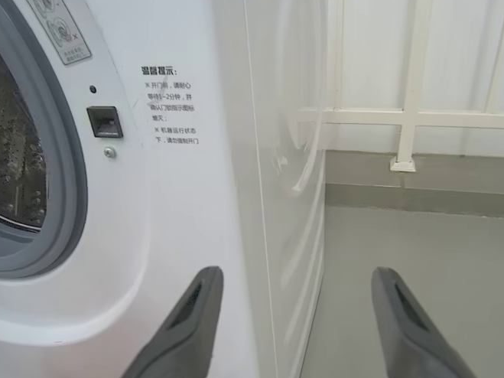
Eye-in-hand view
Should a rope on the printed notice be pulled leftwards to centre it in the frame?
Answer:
No.
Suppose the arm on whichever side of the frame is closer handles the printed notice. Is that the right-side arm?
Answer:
No.
